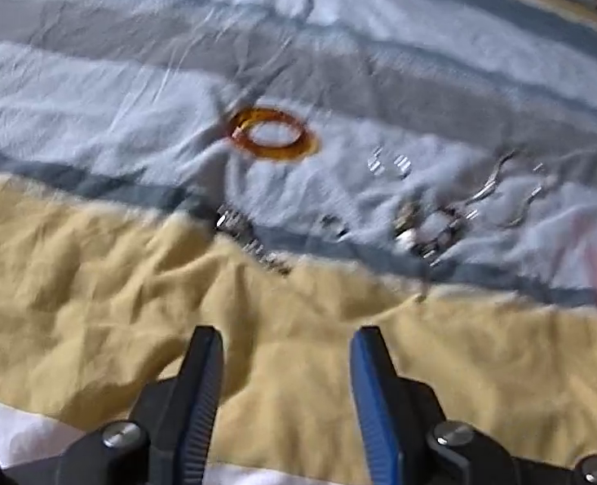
Point x=307, y=478 and point x=214, y=216: distance?
Options: 20.6 centimetres | 11.2 centimetres
Answer: 20.6 centimetres
i need the depth for point x=214, y=216
Options: 18.0 centimetres | 37.9 centimetres | 8.5 centimetres
Answer: 37.9 centimetres
I'd like the distance from the camera to point x=68, y=318.
Options: 28.9 centimetres | 62.2 centimetres | 13.4 centimetres | 6.2 centimetres
Answer: 28.9 centimetres
